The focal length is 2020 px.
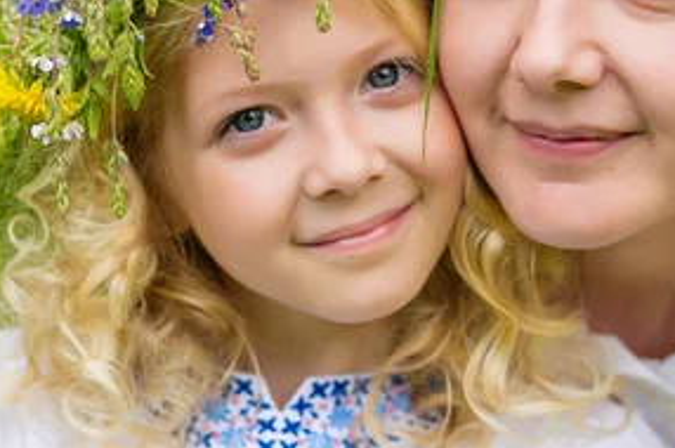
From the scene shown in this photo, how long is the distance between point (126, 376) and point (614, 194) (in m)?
0.71

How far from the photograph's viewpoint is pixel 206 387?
2811 mm

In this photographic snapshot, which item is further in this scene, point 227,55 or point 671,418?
point 671,418

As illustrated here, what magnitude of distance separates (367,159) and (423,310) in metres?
0.36

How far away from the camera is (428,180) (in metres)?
2.59

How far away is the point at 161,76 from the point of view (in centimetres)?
259

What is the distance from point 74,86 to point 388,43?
0.39 metres

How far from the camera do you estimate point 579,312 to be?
2831 millimetres

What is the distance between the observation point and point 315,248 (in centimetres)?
258

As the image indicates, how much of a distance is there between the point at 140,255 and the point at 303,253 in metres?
0.27

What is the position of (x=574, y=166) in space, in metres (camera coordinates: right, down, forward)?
(0.30, -0.07, 2.52)

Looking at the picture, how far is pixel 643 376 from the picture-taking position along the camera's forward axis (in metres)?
2.91

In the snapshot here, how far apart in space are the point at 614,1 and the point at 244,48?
1.58ft

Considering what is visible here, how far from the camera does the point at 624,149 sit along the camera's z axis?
8.28ft

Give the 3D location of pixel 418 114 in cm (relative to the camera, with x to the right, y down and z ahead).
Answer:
(10, -14, 256)

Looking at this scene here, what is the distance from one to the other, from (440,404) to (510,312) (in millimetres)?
181

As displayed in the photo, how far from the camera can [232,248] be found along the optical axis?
2615 mm

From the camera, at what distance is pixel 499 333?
274 centimetres

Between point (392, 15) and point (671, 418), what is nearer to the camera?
point (392, 15)

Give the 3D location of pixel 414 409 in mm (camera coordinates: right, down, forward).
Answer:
(107, 258, 2821)
